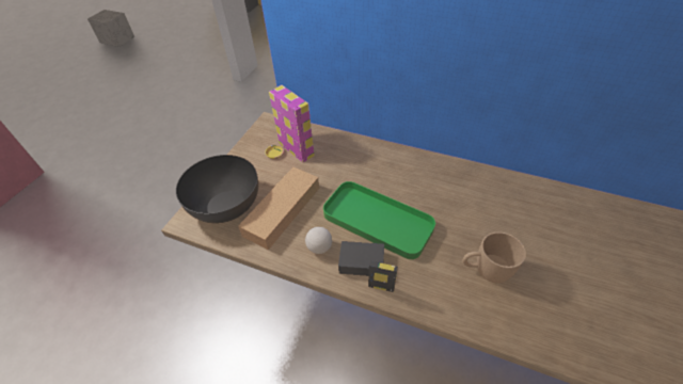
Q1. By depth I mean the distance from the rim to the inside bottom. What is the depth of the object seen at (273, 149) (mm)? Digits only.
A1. 12

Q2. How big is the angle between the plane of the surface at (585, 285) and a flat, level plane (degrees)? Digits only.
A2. 0

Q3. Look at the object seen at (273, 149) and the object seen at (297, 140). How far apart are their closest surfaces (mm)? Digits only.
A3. 11

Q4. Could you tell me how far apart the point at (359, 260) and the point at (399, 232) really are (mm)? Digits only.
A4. 157

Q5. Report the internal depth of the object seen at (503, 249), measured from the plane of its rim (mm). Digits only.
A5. 81

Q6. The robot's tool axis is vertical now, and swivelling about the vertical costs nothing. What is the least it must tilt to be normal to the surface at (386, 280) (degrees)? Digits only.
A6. 90

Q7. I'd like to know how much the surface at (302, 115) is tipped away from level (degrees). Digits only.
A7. 90

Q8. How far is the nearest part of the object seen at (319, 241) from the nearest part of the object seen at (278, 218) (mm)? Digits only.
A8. 78

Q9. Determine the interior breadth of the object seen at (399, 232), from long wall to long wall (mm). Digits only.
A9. 132

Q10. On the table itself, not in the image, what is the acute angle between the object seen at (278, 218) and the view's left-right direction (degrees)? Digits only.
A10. 60

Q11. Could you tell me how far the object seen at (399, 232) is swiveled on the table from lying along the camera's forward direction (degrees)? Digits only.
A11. 56

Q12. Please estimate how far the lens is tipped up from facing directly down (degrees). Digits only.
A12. 42

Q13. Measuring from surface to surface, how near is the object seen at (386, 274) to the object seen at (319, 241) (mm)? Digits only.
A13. 124

